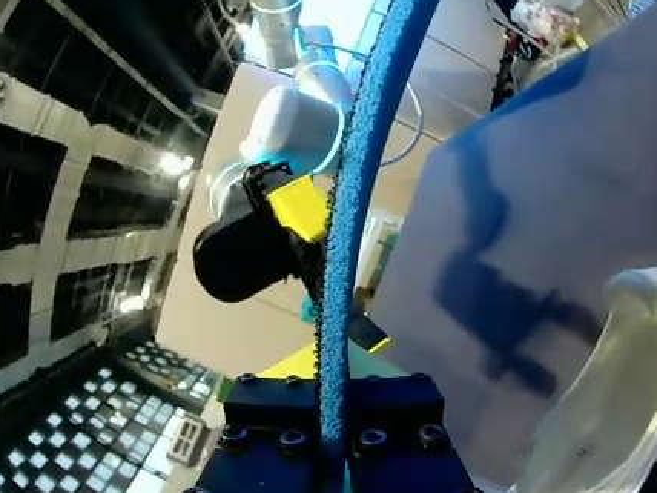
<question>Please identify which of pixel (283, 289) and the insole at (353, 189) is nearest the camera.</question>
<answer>the insole at (353, 189)</answer>
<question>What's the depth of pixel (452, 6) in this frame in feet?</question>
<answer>around 6.5 feet</answer>
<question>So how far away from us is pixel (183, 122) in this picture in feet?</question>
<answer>around 19.7 feet</answer>
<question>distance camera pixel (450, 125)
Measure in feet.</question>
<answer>around 6.8 feet</answer>
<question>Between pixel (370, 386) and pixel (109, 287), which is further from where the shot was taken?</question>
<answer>pixel (109, 287)</answer>
